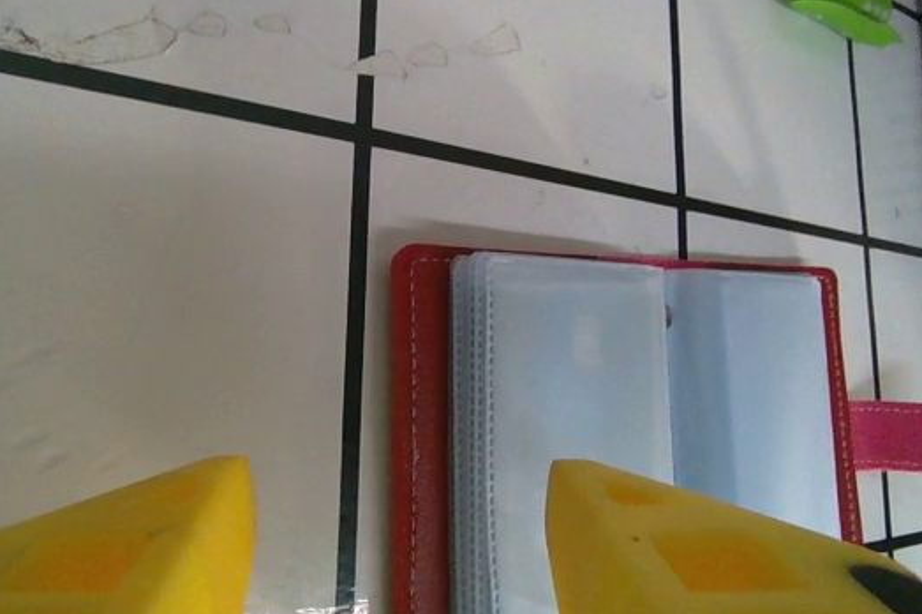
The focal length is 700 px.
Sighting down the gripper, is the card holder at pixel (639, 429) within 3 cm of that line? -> no
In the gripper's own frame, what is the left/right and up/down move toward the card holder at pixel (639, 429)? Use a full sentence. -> The alignment correction needed for the card holder at pixel (639, 429) in the gripper's frame is 5.3 cm to the right and 3.3 cm down.
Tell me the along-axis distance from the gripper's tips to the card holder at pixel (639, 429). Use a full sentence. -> The forward distance from the fingertips along the gripper's pointing direction to the card holder at pixel (639, 429) is 5.0 cm.
